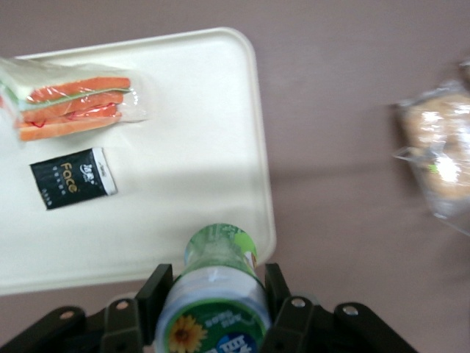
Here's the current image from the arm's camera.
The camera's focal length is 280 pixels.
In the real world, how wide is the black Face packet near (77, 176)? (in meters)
0.050 m
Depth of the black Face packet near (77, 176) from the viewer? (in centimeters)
29.6 cm
